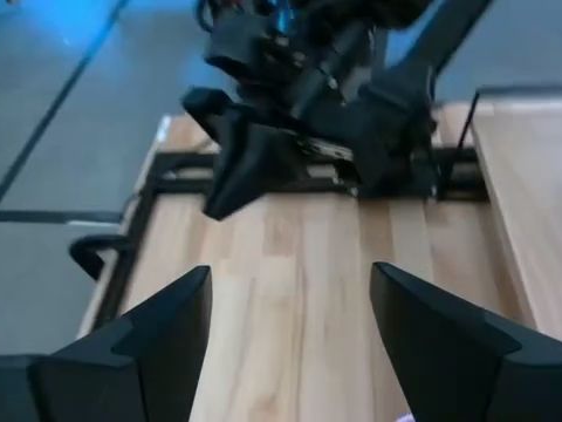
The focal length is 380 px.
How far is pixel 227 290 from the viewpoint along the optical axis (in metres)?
0.49

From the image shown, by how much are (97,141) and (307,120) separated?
217.0 cm

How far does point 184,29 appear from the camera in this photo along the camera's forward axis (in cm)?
276.8

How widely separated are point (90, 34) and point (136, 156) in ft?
5.29

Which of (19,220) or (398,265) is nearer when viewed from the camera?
(398,265)

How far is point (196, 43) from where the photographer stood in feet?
8.63

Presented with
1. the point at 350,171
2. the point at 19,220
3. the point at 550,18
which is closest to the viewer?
the point at 350,171

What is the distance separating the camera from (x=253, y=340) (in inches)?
17.77

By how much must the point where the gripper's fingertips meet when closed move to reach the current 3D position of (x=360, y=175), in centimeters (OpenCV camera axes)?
(5.4, -4.6, 16.6)

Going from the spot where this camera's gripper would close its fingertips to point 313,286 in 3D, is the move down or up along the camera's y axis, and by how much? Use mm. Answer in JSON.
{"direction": "down", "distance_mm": 76}

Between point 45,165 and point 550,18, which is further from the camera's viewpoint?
point 550,18

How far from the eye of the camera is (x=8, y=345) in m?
1.40

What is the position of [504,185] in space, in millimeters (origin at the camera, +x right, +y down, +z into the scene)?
(207, -23, 368)

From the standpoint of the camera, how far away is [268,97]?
289 mm

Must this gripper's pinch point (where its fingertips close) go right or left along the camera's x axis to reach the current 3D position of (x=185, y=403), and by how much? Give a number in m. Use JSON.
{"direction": "left", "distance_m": 0.023}

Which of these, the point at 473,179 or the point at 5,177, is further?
the point at 5,177

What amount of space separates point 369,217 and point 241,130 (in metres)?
0.30

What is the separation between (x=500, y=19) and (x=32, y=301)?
9.743 ft

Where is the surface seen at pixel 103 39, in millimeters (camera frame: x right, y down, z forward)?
(-1378, -1332, 2847)

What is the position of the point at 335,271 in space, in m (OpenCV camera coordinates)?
(0.069, 0.078, 0.494)

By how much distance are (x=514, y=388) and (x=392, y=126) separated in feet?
1.35

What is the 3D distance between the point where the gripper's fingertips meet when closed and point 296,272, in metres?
0.40

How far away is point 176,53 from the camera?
101.86 inches

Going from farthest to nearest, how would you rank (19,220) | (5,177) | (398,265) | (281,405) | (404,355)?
1. (5,177)
2. (19,220)
3. (398,265)
4. (281,405)
5. (404,355)

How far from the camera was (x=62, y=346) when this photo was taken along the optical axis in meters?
1.39

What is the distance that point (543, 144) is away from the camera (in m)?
0.39

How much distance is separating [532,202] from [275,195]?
1.068 feet
